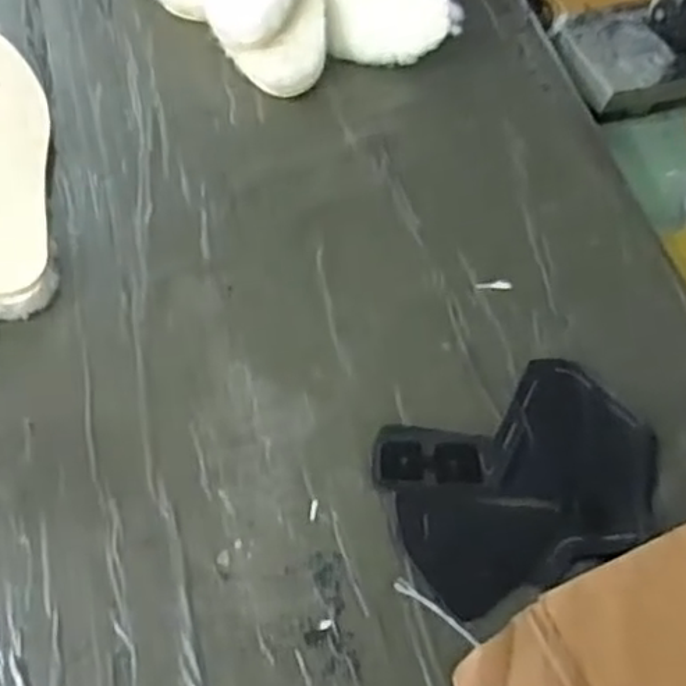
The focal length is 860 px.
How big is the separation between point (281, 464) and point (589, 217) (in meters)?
0.323

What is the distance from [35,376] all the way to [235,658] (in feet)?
0.743

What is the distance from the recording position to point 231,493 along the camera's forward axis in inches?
21.86

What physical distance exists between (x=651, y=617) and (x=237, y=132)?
1.480 ft

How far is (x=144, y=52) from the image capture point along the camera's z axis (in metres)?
0.714

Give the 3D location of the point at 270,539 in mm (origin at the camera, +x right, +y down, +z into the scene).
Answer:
(-48, 124, 545)

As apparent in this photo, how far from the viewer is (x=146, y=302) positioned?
60.8 cm

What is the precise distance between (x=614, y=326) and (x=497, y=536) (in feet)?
0.624

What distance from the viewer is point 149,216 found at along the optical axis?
25.23 inches

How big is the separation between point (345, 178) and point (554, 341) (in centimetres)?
20.1

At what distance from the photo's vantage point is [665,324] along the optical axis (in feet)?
2.212

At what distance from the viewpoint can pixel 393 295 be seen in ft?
2.131

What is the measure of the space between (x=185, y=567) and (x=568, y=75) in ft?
1.787

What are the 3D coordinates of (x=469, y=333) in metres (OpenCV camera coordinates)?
(0.088, -0.008, 0.645)

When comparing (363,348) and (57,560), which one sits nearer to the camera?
(57,560)

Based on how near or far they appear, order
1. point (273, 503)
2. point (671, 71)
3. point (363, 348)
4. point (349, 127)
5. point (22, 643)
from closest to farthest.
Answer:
point (22, 643), point (273, 503), point (363, 348), point (349, 127), point (671, 71)

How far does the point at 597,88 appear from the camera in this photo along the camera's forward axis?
2.611 feet

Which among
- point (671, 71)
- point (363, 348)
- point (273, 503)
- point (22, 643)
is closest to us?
point (22, 643)

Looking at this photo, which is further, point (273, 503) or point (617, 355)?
point (617, 355)

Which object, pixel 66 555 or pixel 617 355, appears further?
pixel 617 355

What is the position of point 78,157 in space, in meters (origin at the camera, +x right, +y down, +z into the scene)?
(-0.209, -0.147, 0.649)

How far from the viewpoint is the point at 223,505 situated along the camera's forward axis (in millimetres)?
549

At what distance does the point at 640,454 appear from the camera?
616 mm
